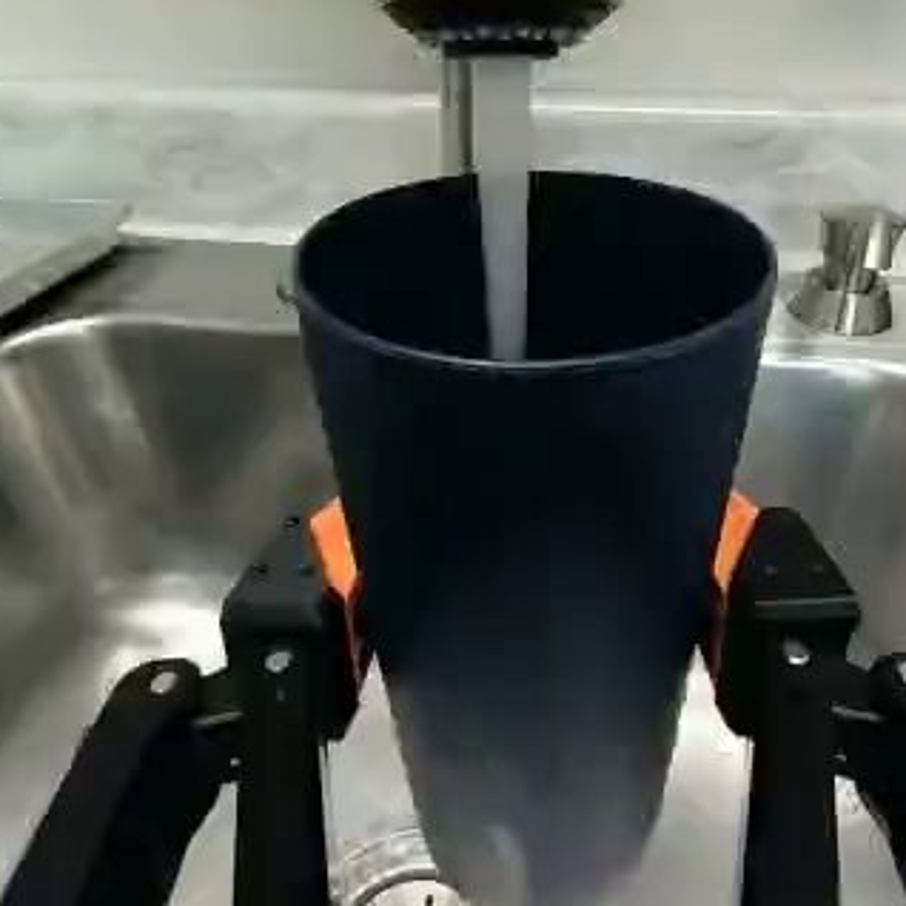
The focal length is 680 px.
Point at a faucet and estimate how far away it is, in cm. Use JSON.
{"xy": [841, 294], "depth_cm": 35.6}
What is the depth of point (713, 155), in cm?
41.7
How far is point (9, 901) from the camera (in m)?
0.086
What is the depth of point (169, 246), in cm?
46.0
